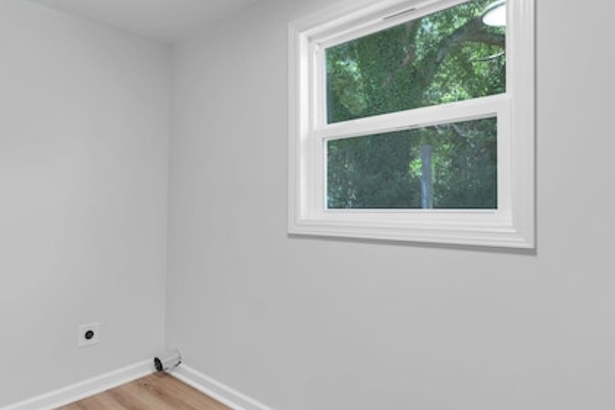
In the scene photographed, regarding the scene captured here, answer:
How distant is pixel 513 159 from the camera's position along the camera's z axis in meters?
1.47

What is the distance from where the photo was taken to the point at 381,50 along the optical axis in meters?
1.94

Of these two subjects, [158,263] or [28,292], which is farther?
[158,263]

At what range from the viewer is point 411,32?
1840 mm

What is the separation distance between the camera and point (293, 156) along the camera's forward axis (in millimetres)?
2081

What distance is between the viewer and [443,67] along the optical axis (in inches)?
68.6

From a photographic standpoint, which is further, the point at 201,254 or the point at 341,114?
the point at 201,254

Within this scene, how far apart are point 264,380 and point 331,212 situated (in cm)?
100

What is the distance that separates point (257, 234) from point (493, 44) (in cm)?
140

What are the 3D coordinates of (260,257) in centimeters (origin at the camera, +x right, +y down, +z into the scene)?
(-27, 29, 224)

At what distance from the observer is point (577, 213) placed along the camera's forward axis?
135 cm

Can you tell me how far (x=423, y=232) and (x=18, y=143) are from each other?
6.94 feet

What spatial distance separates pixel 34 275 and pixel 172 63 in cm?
164

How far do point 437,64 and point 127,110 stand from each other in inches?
74.7

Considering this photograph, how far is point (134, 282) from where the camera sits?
104 inches

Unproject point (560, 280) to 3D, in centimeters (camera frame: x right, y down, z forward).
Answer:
(80, 24, 138)

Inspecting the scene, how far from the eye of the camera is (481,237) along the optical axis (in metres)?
1.52

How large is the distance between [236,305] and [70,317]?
39.6 inches

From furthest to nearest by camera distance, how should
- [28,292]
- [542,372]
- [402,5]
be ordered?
1. [28,292]
2. [402,5]
3. [542,372]

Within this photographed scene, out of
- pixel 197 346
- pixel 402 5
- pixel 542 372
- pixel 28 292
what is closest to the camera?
pixel 542 372

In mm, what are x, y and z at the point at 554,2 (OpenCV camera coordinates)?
(784, -648, 1402)

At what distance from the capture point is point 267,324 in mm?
2195
